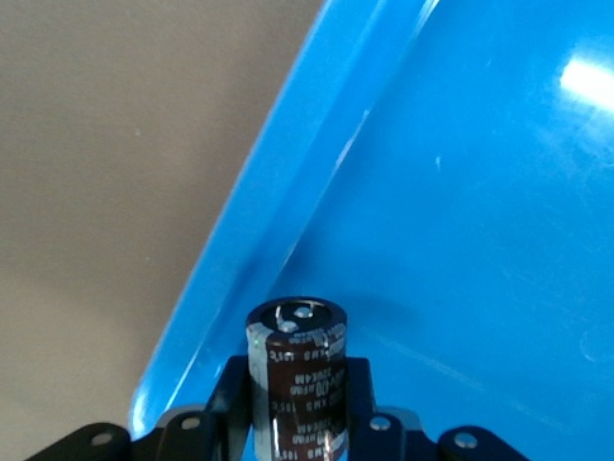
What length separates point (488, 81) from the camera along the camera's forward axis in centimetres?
14.7

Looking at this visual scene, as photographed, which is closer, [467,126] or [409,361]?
[467,126]

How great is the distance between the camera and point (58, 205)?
0.196 meters

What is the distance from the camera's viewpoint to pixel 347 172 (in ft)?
0.540

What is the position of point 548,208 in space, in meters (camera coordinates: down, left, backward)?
(-0.007, -0.079, -0.156)

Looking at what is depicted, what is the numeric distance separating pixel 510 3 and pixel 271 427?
143mm

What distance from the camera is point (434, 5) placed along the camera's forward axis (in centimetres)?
14.2

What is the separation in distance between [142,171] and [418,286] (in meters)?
0.110

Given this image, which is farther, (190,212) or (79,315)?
(79,315)

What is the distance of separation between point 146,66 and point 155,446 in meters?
0.121

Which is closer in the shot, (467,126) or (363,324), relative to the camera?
(467,126)

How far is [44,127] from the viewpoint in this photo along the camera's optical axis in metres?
0.185

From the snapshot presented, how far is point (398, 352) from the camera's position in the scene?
18.6cm

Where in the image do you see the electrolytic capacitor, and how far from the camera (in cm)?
(296, 386), 14.0 cm

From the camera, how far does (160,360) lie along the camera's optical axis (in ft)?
0.555

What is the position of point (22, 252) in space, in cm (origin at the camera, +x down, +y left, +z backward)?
(0.9, 11.8, -20.7)

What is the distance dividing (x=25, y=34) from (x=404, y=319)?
0.170m

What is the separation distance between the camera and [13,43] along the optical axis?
0.580 ft
